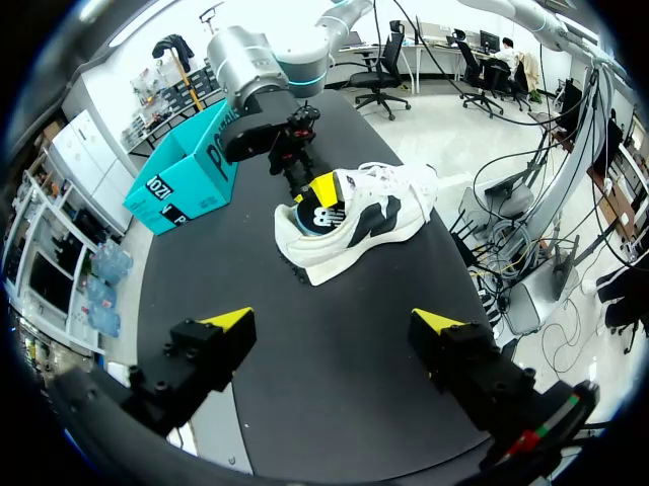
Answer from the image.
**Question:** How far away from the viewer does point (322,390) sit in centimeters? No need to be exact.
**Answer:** 23cm.

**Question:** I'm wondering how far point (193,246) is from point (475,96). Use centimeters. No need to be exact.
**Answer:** 321cm.

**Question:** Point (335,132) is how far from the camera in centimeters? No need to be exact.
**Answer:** 55cm.

